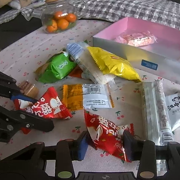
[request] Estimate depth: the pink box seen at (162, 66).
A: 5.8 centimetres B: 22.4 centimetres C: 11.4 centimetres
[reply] B
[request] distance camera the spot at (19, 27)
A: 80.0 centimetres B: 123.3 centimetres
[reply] A
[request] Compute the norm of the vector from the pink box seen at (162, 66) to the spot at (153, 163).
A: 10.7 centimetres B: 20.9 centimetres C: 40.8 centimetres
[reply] B
